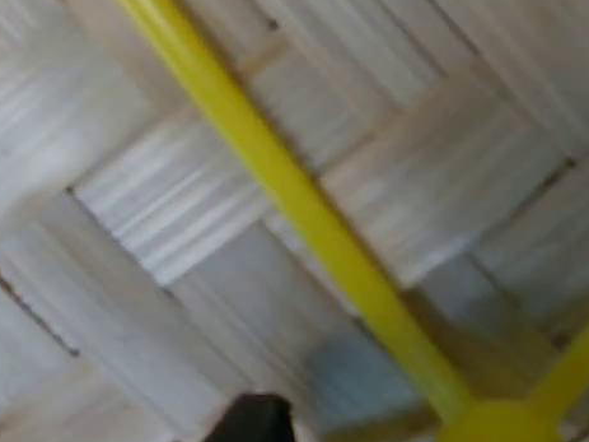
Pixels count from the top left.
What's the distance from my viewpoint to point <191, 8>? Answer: 11.3 cm
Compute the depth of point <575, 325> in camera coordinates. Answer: 12.4 cm
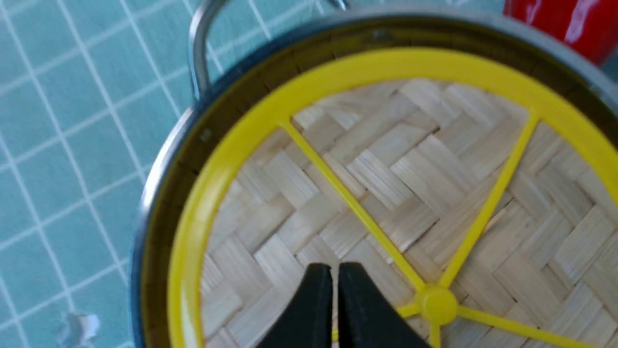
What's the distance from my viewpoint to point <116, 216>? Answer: 31.0 cm
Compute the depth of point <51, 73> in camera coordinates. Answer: 31.7 cm
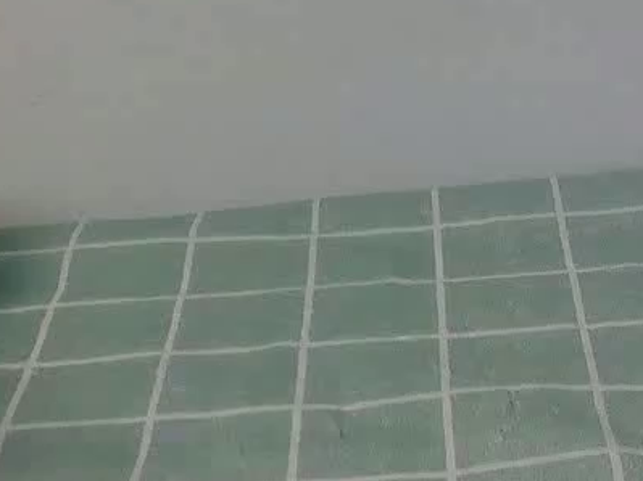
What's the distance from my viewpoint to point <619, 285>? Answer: 47.6 cm
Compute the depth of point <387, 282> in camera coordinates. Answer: 49.8 cm
